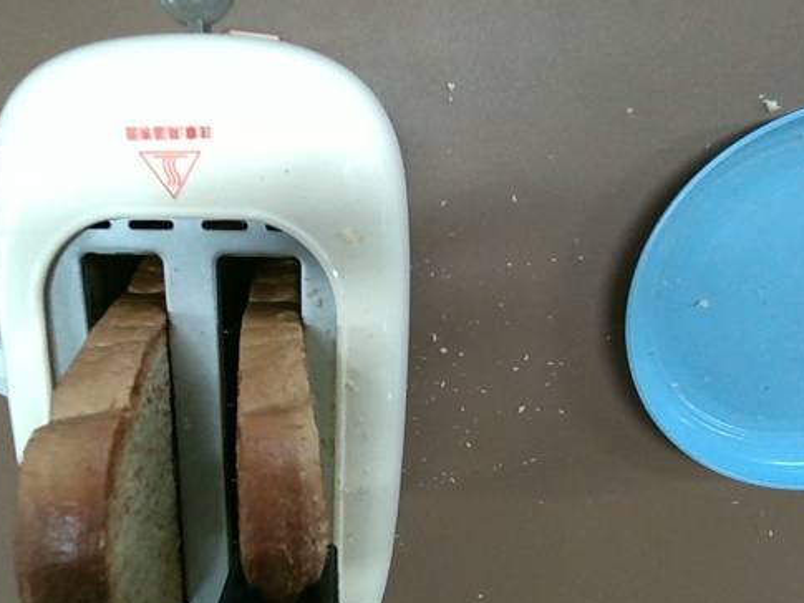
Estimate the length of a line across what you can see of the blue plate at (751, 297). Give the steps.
True size ≈ 17.6 cm
Opposite edges: (737, 139), (737, 479)
Size in pixels = 479 - 139 = 340 px
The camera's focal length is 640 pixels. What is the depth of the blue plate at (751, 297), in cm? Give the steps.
Distance = focal length * true size / size in pixels = 640 * 17.6 / 340 = 33.1 cm
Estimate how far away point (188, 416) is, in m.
0.203
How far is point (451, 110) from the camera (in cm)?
32.0
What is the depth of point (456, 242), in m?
0.339
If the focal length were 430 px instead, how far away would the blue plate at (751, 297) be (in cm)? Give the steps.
Distance = focal length * true size / size in pixels = 430 * 17.6 / 340 = 22.3 cm
